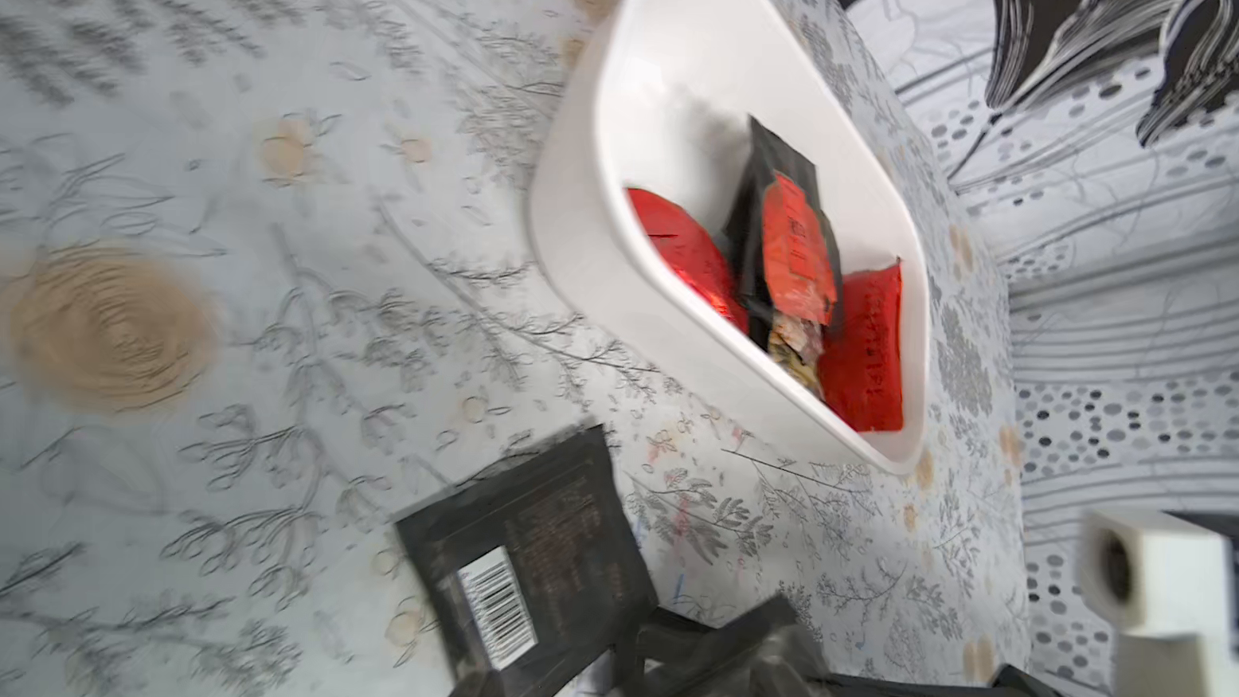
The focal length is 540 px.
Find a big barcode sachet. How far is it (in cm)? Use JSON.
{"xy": [521, 549], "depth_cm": 19.4}
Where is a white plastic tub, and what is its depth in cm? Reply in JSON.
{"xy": [697, 57], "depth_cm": 26.9}
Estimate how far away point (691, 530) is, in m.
0.259
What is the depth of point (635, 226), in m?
0.167
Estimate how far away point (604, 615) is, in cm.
21.2
